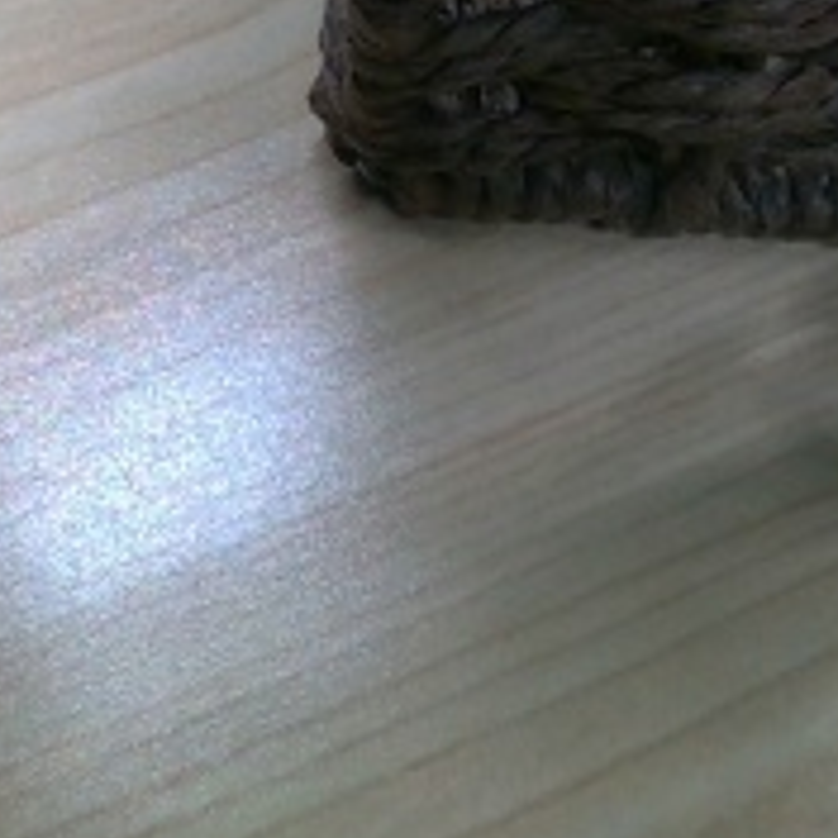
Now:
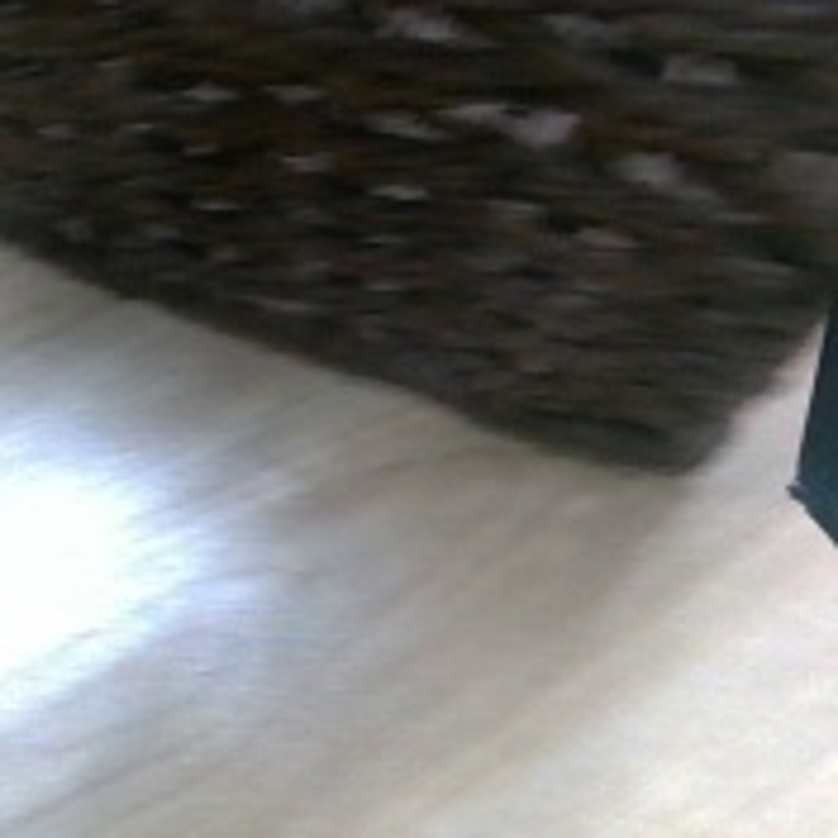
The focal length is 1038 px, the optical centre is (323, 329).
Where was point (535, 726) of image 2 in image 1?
out of view
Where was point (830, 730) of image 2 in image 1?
out of view
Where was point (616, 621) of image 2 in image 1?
out of view
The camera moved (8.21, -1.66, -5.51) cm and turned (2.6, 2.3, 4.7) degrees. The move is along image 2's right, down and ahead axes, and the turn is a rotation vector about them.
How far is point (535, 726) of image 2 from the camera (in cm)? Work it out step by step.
Same point in image 1: out of view, so can't triangulate
Estimated depth ≈ 14.5 cm
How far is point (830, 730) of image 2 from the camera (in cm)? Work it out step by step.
Same point in image 1: out of view, so can't triangulate
Estimated depth ≈ 14.6 cm
